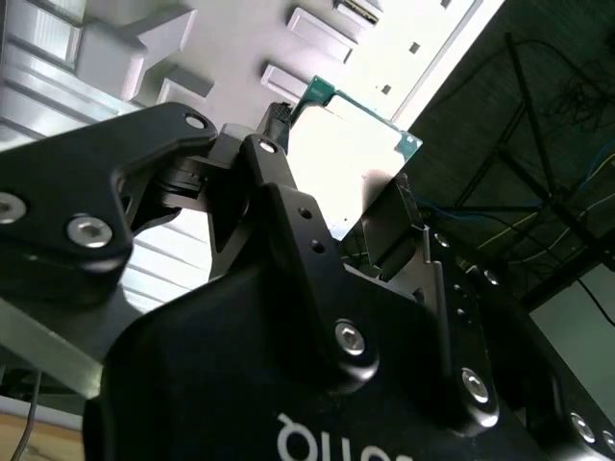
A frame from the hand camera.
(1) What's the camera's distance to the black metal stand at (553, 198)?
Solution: 96.3 centimetres.
